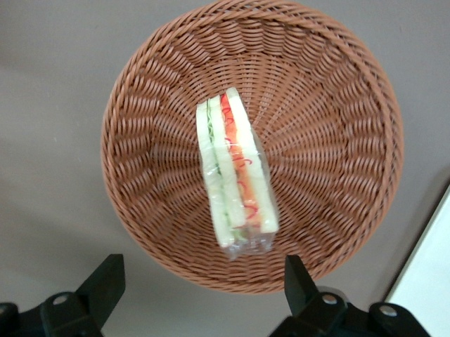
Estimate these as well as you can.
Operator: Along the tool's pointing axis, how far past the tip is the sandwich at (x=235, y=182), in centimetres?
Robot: 6.1 cm
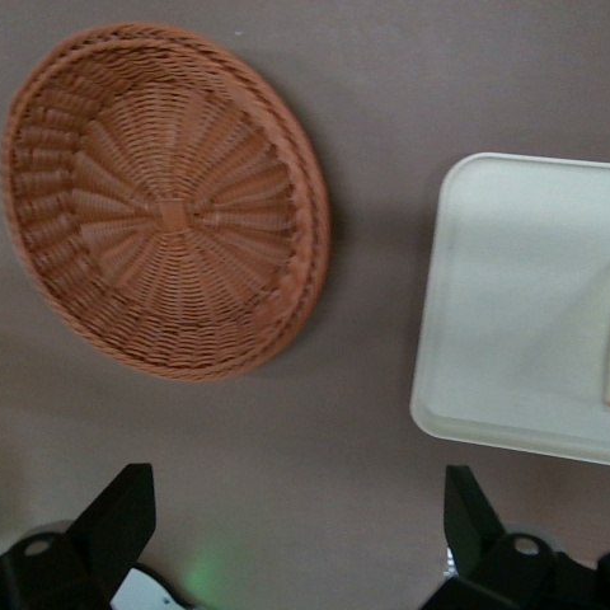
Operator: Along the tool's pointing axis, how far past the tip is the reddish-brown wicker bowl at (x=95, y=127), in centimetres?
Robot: 30.0 cm
